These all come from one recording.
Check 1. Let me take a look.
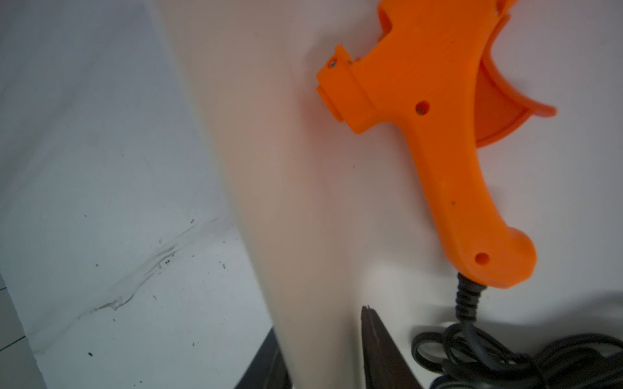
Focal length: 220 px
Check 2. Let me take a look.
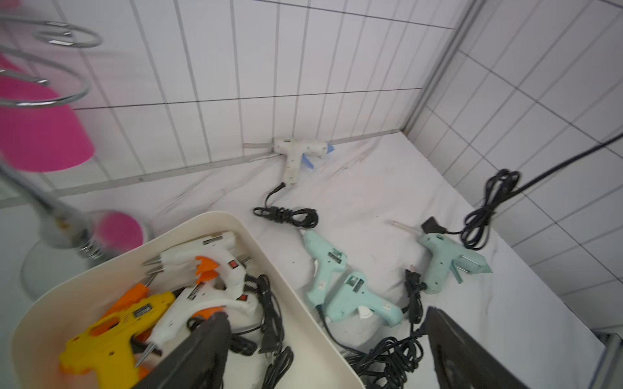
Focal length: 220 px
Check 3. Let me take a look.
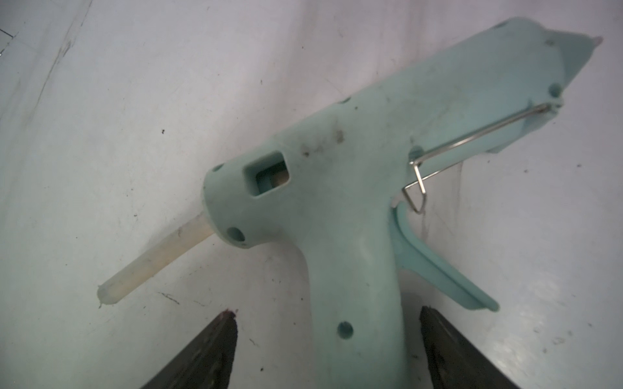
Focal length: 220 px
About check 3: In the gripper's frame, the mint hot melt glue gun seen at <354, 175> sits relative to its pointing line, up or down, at 2.3in up.
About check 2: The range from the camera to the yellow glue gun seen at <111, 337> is 9.9in.
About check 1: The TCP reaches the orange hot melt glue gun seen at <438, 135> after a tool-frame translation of 1.6in right, 2.8in up and 0.7in forward.
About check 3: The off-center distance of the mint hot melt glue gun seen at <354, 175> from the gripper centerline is 0.5in right.
